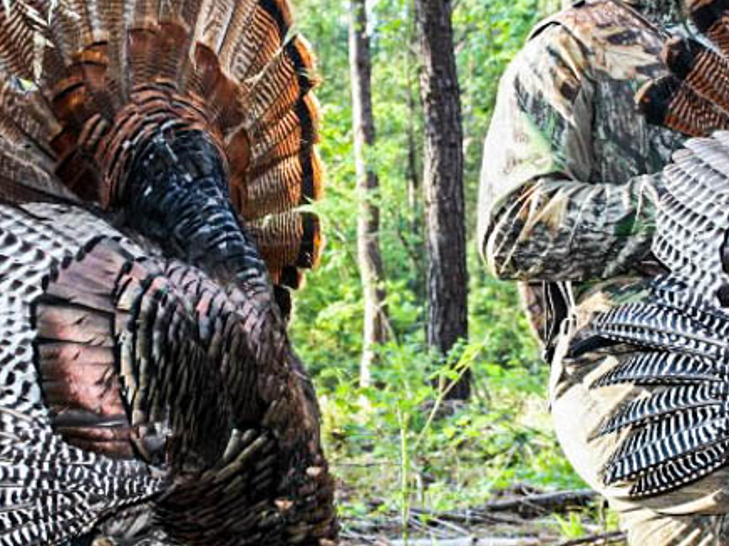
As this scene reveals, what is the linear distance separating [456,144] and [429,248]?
2.82 ft

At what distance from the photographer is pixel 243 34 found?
3.31 m

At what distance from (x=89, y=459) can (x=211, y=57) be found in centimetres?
108

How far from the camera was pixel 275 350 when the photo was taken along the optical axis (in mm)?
2872

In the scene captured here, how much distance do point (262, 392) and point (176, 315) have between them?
243 millimetres

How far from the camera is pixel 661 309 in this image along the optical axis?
10.1 ft

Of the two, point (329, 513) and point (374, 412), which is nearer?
point (329, 513)

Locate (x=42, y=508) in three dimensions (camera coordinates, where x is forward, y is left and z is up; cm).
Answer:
(273, 66, -48)

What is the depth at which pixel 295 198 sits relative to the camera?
353 centimetres

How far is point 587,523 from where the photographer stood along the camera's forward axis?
19.9ft

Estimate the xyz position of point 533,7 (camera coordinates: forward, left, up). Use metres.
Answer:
(11.78, -1.50, 2.35)

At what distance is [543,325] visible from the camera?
3.72m

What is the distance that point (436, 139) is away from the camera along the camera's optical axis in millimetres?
10597

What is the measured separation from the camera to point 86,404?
2818mm

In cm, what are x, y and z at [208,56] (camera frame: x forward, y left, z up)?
(329, 38, 54)

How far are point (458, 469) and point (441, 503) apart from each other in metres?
1.04

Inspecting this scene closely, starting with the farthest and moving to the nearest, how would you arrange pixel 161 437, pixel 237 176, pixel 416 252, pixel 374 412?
pixel 416 252, pixel 374 412, pixel 237 176, pixel 161 437

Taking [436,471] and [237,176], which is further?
[436,471]

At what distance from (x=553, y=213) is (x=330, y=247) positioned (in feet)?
37.5

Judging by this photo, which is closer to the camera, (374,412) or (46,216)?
(46,216)

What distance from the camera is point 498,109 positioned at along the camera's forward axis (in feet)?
11.6

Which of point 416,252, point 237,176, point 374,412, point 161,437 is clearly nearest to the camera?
point 161,437

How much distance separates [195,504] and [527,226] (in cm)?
109
